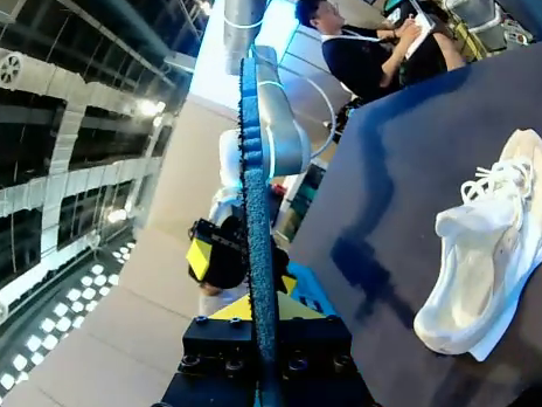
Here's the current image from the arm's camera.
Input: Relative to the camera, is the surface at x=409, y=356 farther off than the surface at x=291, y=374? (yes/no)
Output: Yes.
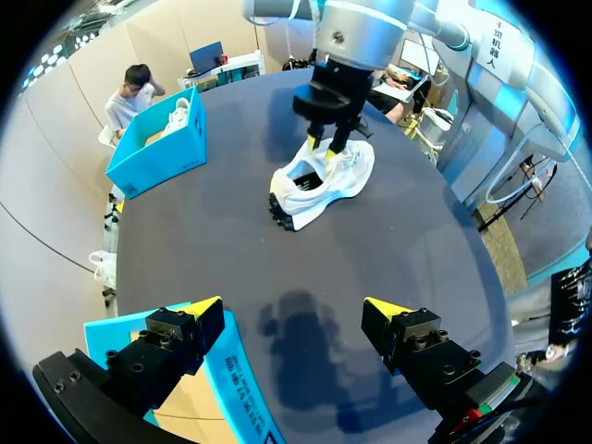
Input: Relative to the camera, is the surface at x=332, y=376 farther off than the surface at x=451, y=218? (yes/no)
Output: No.
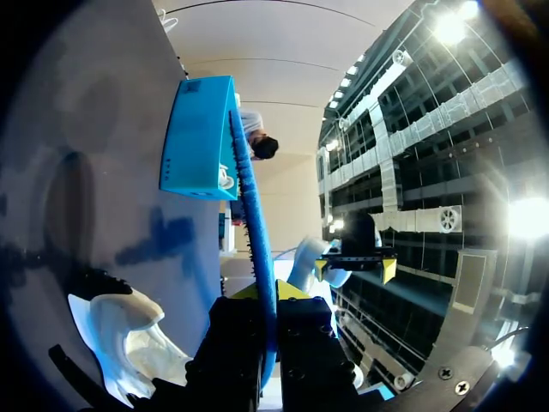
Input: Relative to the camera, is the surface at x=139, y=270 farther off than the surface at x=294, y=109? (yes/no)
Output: No.
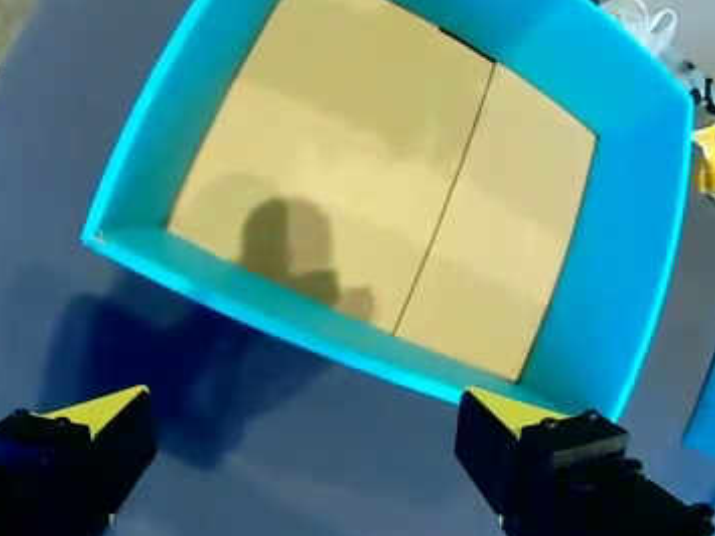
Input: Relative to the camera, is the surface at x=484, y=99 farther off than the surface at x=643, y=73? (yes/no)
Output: Yes.
